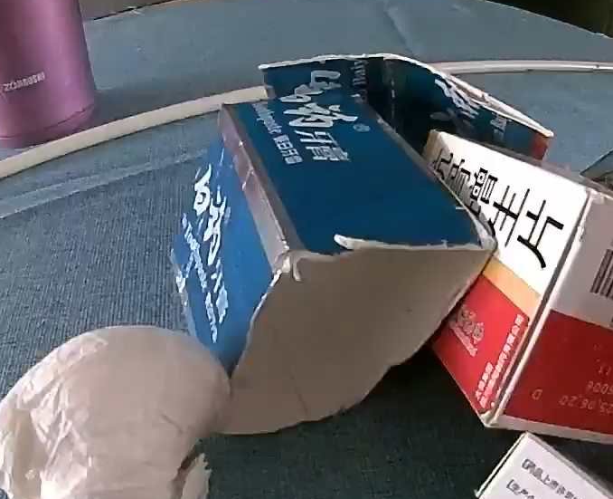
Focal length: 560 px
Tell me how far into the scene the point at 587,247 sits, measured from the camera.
9.1cm.
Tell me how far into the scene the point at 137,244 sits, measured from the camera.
20.2cm.
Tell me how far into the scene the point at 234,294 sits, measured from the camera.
12.0cm.
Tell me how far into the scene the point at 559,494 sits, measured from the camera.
8.8cm.
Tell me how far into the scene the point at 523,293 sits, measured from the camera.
9.9cm.
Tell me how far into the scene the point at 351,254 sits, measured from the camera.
10.3cm.
